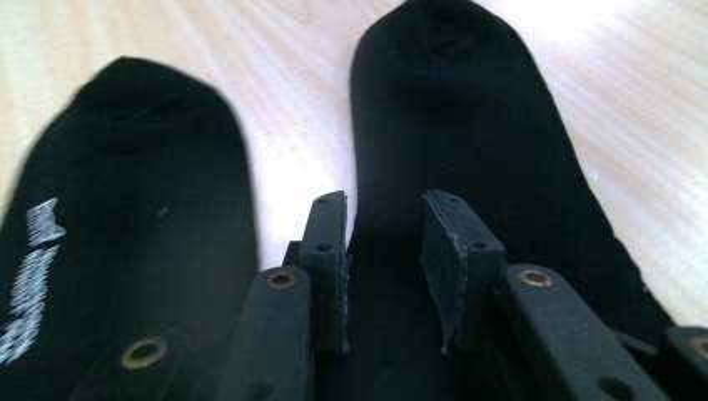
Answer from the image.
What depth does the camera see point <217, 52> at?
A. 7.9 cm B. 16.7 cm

B

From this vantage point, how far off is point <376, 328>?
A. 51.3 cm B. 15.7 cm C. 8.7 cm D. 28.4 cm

C

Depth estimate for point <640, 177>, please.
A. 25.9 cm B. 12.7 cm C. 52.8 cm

B

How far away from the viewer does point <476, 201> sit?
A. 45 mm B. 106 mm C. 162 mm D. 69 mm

B

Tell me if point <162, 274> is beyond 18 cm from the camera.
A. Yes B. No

B

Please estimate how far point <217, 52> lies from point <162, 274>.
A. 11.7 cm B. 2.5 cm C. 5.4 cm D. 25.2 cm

A

